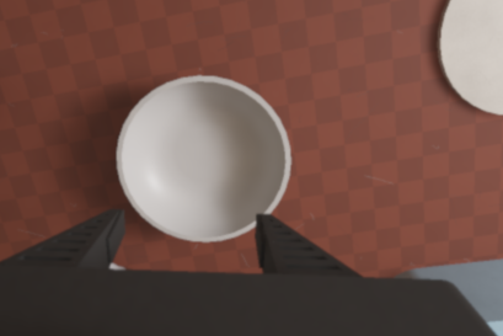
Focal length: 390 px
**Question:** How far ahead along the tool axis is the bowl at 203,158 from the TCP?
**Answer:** Around 10.0 cm.

